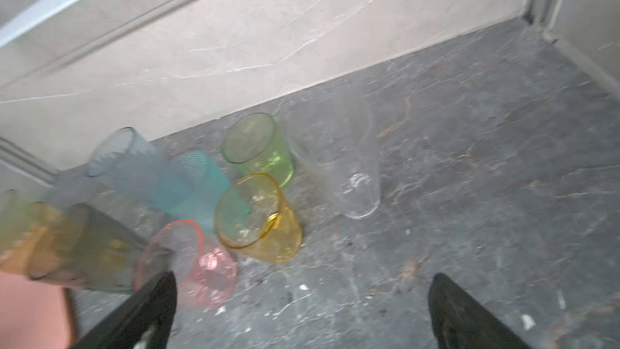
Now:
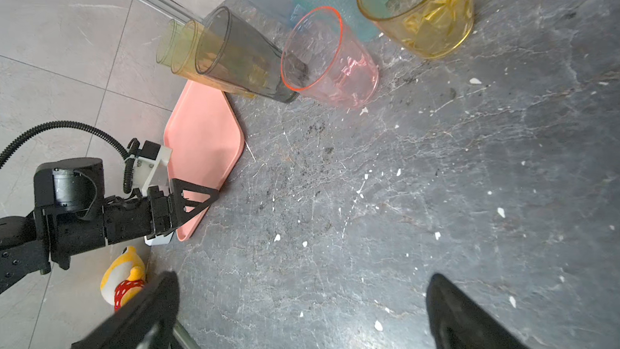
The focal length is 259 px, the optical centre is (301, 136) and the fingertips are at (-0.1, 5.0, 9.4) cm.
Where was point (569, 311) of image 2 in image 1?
out of view
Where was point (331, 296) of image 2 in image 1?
out of view
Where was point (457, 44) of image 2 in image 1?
[292, 252]
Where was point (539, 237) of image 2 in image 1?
out of view
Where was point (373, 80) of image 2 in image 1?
[231, 277]
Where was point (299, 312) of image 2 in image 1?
out of view
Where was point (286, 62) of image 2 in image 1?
[148, 255]
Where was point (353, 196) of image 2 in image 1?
out of view
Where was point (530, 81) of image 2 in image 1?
[334, 292]
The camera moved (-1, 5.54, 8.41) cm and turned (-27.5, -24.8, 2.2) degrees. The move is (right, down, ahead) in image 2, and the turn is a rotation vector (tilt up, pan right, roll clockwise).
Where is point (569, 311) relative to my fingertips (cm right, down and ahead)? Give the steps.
Match in image 1: out of view, so can't triangulate
Depth by eye ≈ 16.3 cm
Right of the camera ≈ 17.0 cm
Down from the camera ≈ 10.3 cm
Offset = (right, down, depth) − fingertips = (17.0, 10.3, 16.3) − (-0.1, 5.0, 9.4) = (17.1, 5.3, 6.9) cm
Between the fingers? no
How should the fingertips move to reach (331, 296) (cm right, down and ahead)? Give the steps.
Match in image 1: out of view, so can't triangulate
Depth by eye ≈ 27.8 cm
Right of the camera ≈ 3.3 cm
Down from the camera ≈ 16.2 cm
Offset = (right, down, depth) − fingertips = (3.3, 16.2, 27.8) − (-0.1, 5.0, 9.4) = (3.4, 11.2, 18.4) cm
Between the fingers? no
